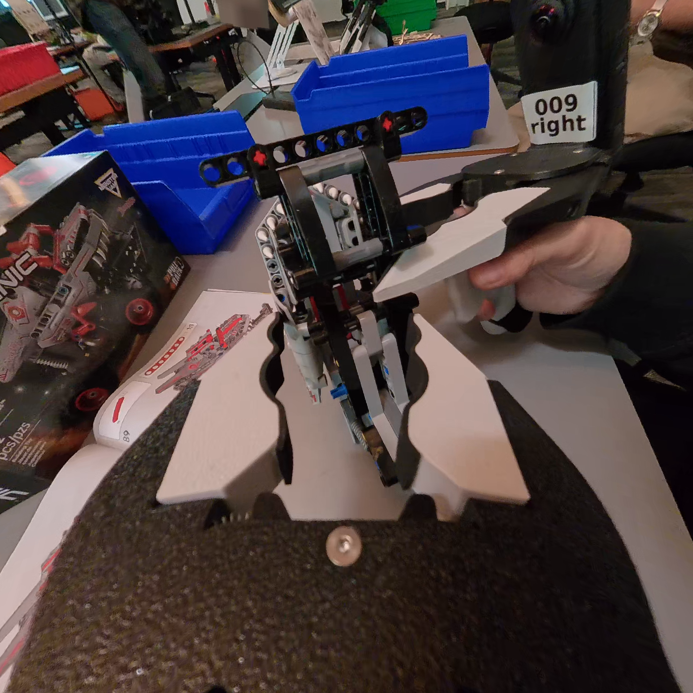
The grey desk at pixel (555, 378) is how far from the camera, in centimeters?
22.8 centimeters.
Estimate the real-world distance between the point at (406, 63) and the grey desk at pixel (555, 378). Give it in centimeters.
63.0 centimeters.
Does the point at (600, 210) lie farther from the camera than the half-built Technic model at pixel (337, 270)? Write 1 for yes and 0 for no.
1
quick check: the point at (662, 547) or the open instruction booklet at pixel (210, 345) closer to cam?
The point at (662, 547).
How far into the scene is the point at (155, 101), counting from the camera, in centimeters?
230.9 centimeters.
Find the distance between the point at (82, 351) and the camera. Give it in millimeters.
251 millimeters.
